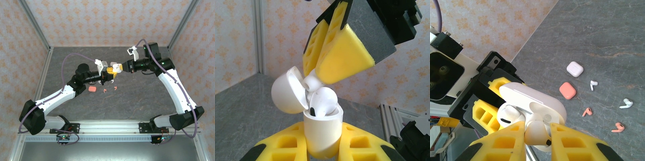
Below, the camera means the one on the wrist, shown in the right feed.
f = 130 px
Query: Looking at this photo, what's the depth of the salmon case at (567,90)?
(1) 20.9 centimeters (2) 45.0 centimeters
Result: 2
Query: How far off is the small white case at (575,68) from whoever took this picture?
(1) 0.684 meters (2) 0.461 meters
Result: 2
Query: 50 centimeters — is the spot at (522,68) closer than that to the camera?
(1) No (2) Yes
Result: 1
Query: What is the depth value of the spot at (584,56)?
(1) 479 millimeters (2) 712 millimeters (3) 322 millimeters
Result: 1
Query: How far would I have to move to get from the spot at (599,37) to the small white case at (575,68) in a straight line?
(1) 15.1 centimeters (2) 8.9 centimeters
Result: 1
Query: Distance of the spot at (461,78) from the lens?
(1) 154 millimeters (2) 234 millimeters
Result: 1
